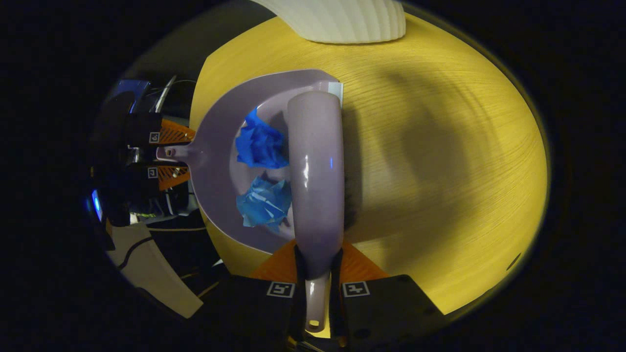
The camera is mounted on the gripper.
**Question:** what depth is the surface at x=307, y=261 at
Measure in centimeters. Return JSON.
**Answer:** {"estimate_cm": 10.5}

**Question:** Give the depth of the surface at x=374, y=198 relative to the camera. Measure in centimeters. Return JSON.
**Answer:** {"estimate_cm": 14.1}

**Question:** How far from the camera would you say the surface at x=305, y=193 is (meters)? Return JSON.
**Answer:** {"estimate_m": 0.100}

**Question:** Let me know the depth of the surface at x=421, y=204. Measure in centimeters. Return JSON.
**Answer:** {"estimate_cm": 12.4}

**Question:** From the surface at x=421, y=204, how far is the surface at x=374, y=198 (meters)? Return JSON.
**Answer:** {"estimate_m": 0.049}

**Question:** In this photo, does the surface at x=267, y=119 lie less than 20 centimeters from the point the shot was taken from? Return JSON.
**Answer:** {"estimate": true}

